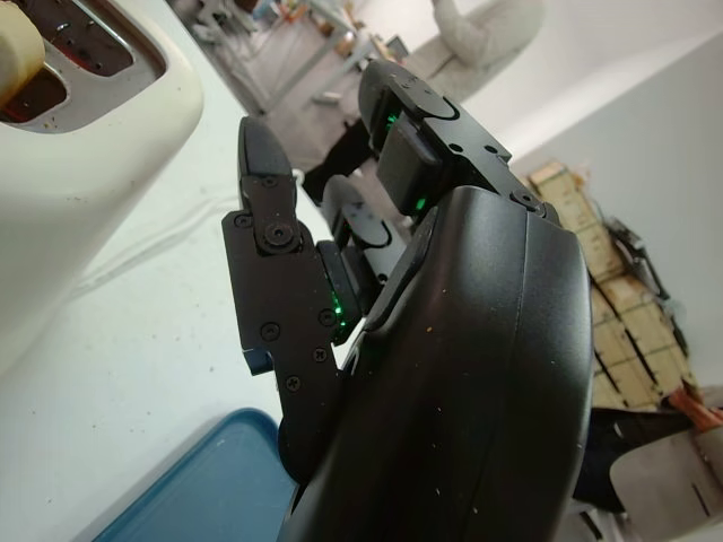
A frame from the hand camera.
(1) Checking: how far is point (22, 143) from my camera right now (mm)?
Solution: 71
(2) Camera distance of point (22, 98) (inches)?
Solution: 3.5
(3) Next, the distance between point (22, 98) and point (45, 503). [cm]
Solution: 18.2
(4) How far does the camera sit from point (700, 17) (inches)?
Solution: 82.9
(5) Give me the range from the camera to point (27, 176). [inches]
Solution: 2.8
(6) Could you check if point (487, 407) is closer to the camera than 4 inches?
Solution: yep
